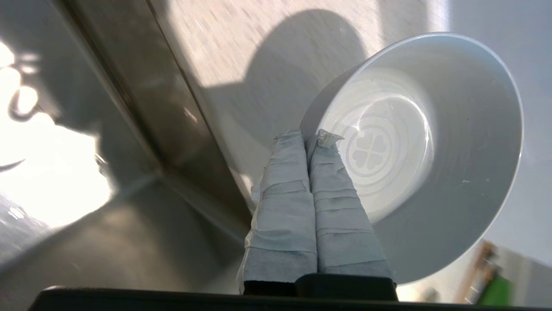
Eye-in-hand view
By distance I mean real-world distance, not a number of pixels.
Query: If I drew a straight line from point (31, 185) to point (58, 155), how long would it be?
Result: 4.1 cm.
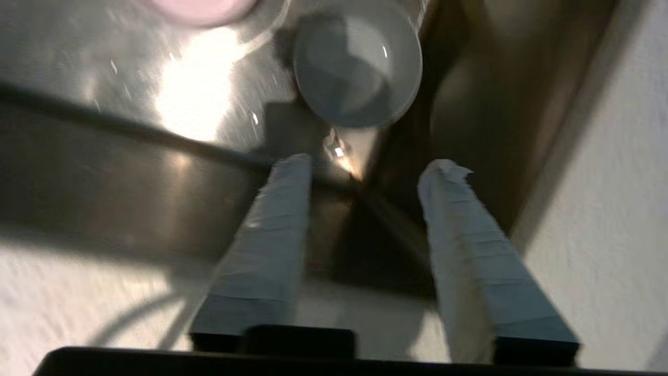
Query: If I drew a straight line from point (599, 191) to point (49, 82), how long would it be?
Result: 42.9 cm.
